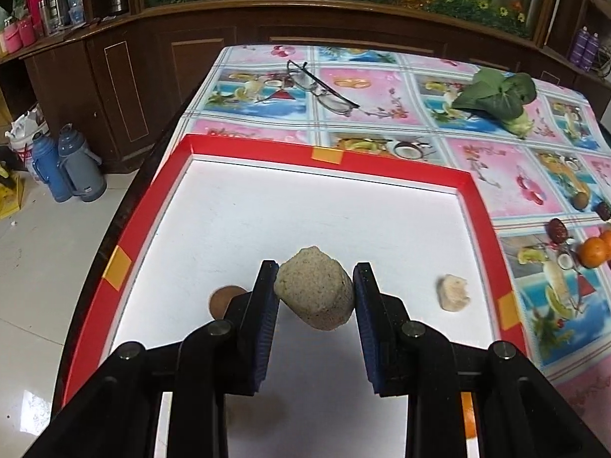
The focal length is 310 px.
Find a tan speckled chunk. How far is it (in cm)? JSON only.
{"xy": [315, 290], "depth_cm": 9.8}
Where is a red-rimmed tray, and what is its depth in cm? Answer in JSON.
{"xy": [330, 153], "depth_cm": 24.3}
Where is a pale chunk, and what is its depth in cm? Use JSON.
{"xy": [453, 292], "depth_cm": 17.4}
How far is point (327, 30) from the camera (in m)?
1.014
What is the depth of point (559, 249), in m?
0.221
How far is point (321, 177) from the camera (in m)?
0.253
